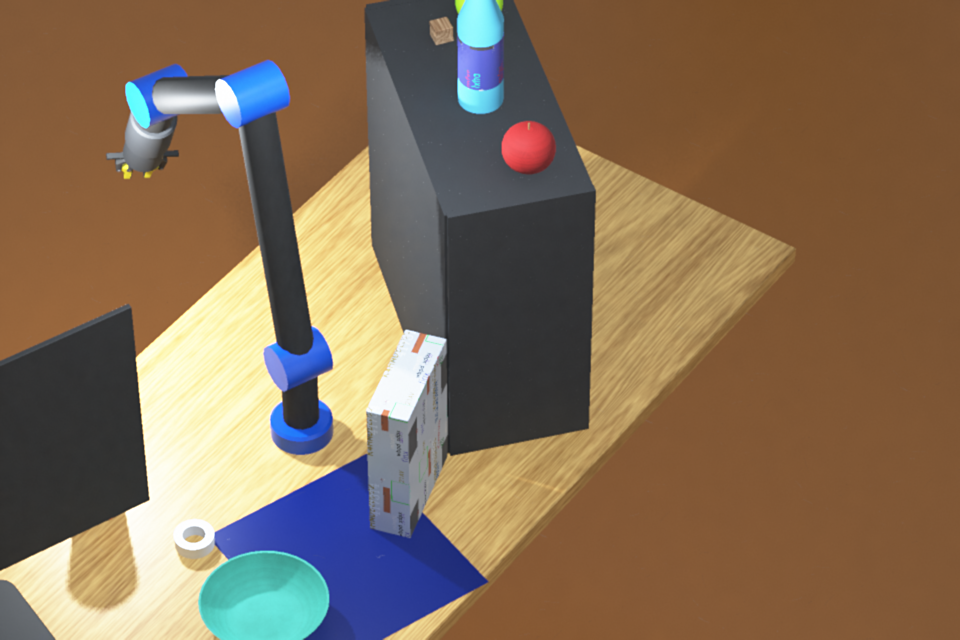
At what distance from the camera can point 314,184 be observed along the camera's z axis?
628.4 cm

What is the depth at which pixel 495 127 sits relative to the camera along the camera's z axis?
4.776 m

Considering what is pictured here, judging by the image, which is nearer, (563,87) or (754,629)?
(754,629)

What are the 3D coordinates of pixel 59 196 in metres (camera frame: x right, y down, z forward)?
(-0.726, -0.213, 6.263)

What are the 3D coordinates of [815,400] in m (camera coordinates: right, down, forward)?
(0.547, 0.131, 5.914)

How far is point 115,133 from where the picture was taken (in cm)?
637.9

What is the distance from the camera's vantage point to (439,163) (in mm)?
4726

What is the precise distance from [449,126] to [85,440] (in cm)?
64.1

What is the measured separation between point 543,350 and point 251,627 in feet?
1.779

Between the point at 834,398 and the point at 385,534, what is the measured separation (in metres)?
1.277

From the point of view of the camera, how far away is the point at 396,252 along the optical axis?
5.065 m

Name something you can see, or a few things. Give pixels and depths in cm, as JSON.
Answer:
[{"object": "block", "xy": [441, 30], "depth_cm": 487.9}]

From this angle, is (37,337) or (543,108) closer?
(543,108)

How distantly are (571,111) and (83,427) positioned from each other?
6.634 feet

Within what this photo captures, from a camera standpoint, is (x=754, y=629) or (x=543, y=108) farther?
(x=754, y=629)

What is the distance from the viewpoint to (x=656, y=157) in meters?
6.333

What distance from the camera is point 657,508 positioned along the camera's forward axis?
5746mm

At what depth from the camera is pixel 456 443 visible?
495.2cm
